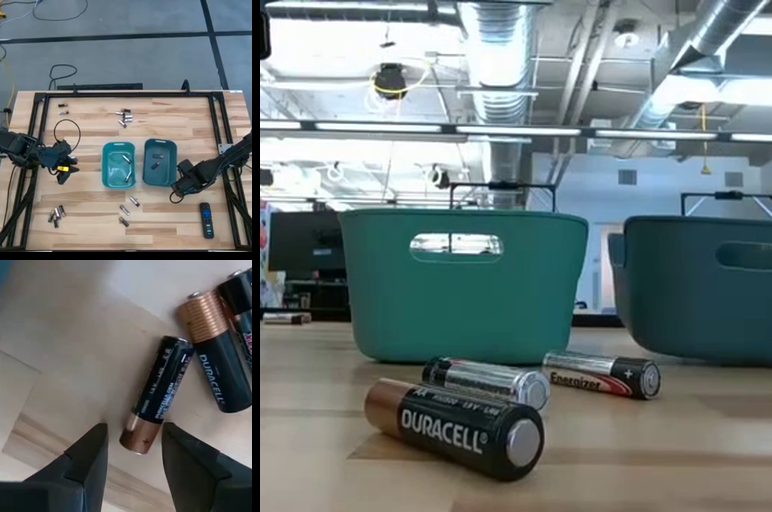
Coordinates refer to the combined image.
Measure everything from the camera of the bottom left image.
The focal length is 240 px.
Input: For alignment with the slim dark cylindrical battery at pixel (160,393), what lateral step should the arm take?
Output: 0.9 centimeters to the right or so.
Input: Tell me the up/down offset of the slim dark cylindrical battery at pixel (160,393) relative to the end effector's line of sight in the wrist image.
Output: I'd say 2.4 centimeters up.
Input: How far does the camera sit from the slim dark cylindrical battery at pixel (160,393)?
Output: I'd say 9.0 centimeters.
